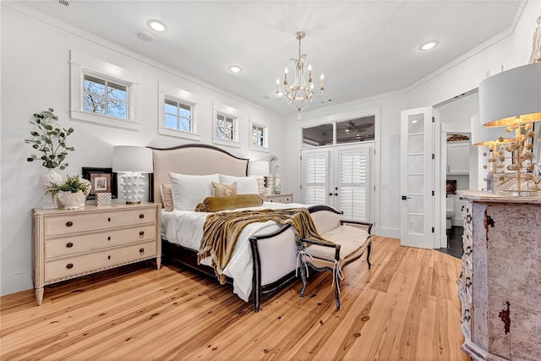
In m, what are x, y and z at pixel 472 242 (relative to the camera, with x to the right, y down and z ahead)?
(1.27, 0.39, 1.41)

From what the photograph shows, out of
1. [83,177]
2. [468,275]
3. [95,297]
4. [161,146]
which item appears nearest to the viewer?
[468,275]

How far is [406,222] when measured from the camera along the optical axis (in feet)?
13.7

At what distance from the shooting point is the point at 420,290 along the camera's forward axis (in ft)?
7.88

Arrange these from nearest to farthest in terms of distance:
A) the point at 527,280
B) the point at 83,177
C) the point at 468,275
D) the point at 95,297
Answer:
the point at 527,280
the point at 468,275
the point at 95,297
the point at 83,177

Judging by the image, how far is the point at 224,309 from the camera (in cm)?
204

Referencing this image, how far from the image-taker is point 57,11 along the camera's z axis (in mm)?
2500

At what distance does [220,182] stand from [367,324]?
114 inches

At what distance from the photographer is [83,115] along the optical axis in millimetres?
2820

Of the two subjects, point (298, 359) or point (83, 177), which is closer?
point (298, 359)

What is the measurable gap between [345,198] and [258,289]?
3.88 m

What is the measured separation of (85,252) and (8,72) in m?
2.04

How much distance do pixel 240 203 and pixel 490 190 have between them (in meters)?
2.68

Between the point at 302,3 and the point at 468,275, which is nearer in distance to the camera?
the point at 468,275

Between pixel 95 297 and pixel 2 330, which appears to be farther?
pixel 95 297

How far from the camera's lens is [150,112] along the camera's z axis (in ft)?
11.5

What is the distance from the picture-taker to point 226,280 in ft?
7.46

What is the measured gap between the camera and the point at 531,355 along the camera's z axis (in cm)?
123

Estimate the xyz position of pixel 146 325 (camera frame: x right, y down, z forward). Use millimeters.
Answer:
(-998, 1165, 1812)

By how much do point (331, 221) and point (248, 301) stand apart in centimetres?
159

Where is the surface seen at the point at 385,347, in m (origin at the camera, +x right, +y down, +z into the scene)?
(0.80, 1.17, 1.57)

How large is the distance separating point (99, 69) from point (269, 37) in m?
2.27

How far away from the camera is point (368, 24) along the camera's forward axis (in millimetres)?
2646
